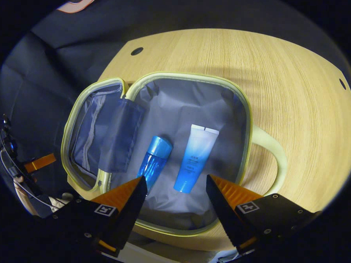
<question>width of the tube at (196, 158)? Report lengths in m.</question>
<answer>0.039</answer>
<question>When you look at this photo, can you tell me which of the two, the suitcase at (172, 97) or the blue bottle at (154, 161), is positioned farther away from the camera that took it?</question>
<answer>suitcase</answer>
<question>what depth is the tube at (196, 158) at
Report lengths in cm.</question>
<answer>19.8</answer>
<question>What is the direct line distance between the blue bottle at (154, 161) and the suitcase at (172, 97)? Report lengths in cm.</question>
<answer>14.9</answer>
